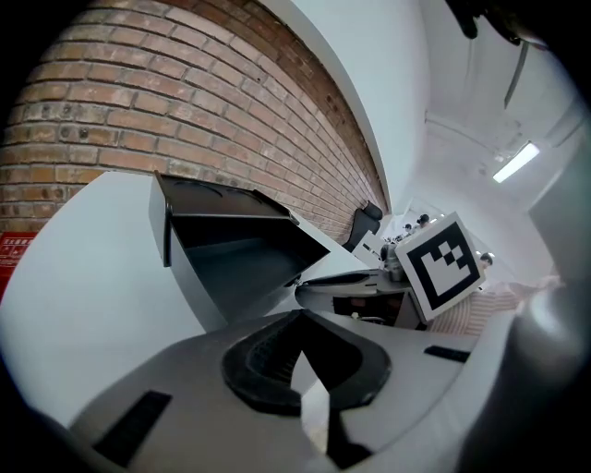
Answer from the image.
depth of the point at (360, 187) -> Estimated at 128 cm.
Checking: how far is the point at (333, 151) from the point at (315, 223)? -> I'd say 54 cm.
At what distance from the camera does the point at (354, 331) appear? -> Looks like 7 cm.
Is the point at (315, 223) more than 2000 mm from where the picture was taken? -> no
